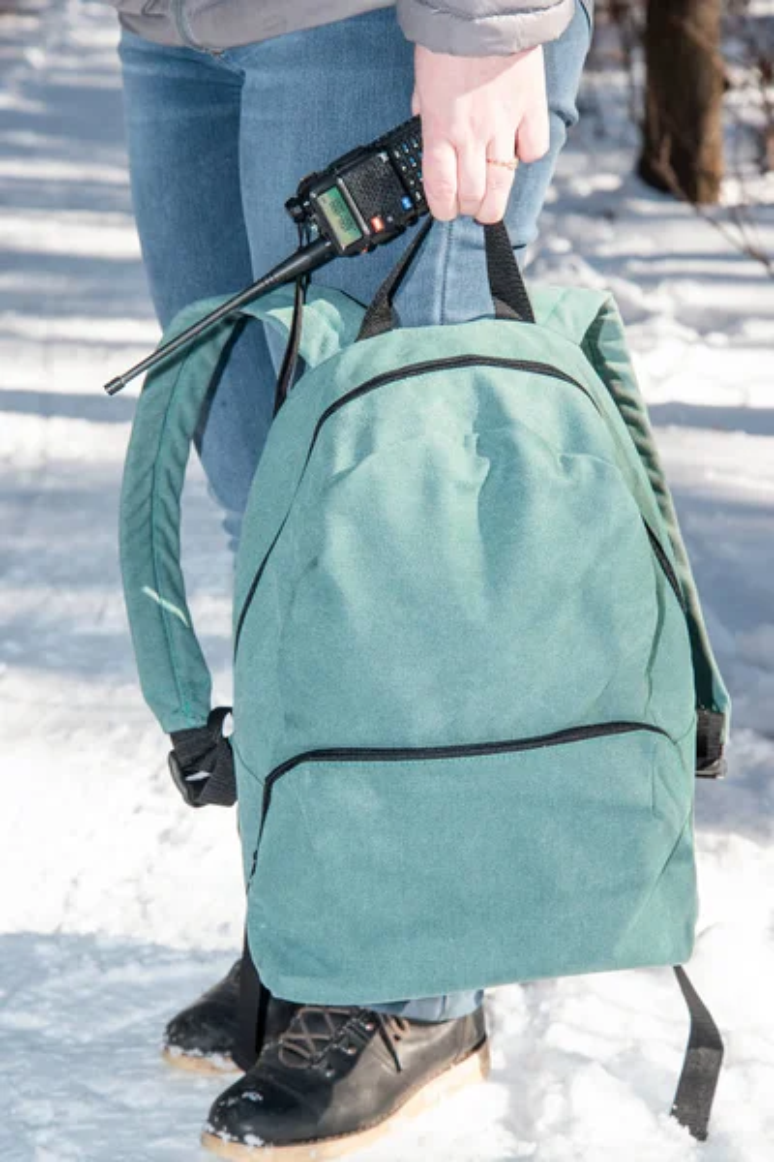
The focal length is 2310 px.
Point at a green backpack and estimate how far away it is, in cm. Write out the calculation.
Position in the image: (440, 653)
Opposite edges: (386, 281), (695, 1133)
Apparent size = √((695 - 386)² + (1133 - 281)²) = 906 px
Actual size ≈ 58.5 cm
Distance from the camera = focal length × actual size / apparent size = 2310 × 58.5 / 906 = 149.2 cm
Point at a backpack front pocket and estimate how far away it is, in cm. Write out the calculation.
Position in the image: (471, 862)
Opposite edges: (250, 897), (687, 831)
Apparent size = √((687 - 250)² + (897 - 831)²) = 442 px
Actual size ≈ 28.5 cm
Distance from the camera = focal length × actual size / apparent size = 2310 × 28.5 / 442 = 148.9 cm
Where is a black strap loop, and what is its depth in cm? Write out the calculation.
Position in the image: (496, 272)
Opposite edges: (374, 299), (519, 270)
Apparent size = √((519 - 374)² + (299 - 270)²) = 148 px
Actual size ≈ 10.0 cm
Distance from the camera = focal length × actual size / apparent size = 2310 × 10.0 / 148 = 156.1 cm
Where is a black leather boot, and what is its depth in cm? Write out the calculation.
Position in the image: (341, 1083)
Opposite edges: (204, 1131), (484, 1033)
Apparent size = √((484 - 204)² + (1131 - 1033)²) = 297 px
Actual size ≈ 22.2 cm
Distance from the camera = focal length × actual size / apparent size = 2310 × 22.2 / 297 = 172.7 cm
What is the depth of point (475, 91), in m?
1.478
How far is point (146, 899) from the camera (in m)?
2.034
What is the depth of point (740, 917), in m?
1.975
